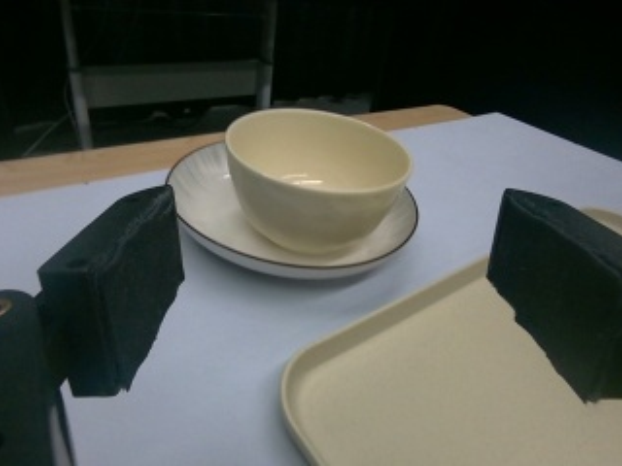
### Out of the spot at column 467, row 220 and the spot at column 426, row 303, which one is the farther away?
the spot at column 467, row 220

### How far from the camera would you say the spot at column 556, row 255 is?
8.3 cm, roughly.

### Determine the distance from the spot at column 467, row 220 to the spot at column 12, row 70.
Around 165.7 cm.

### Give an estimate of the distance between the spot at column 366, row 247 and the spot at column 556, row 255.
Looks like 22.0 cm.

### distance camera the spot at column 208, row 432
Maybe 18.2 cm.

